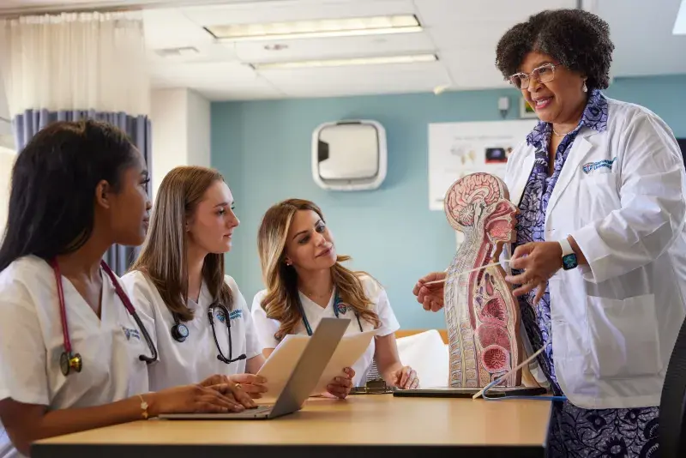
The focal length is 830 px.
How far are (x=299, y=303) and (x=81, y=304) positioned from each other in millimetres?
1299

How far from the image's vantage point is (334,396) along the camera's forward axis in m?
1.96

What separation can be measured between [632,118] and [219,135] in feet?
15.8

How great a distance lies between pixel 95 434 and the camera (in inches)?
49.3

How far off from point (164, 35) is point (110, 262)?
134cm

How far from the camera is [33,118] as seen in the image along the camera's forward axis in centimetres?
418

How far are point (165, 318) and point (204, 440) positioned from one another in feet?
3.67

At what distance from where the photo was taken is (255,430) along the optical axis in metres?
1.28

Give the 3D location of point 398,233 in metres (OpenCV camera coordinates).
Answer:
(0.41, 0.03, 6.08)

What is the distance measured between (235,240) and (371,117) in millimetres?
1390

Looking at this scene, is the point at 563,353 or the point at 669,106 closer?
the point at 563,353

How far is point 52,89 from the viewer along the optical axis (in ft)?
13.8

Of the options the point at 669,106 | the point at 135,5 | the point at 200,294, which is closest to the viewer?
the point at 200,294

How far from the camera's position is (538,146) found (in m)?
2.03

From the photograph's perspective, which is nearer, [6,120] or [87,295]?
[87,295]

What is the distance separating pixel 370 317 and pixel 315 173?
323 centimetres

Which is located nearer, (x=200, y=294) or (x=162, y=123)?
(x=200, y=294)

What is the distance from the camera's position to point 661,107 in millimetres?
5668

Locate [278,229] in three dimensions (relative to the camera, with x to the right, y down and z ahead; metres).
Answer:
(-0.23, 0.00, 2.94)

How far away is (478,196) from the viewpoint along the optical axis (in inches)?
75.6

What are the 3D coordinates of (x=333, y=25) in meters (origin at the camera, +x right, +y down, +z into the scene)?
(-0.05, -1.13, 4.62)

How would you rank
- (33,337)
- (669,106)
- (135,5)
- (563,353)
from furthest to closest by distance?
(669,106) → (135,5) → (563,353) → (33,337)

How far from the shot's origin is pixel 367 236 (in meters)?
6.12
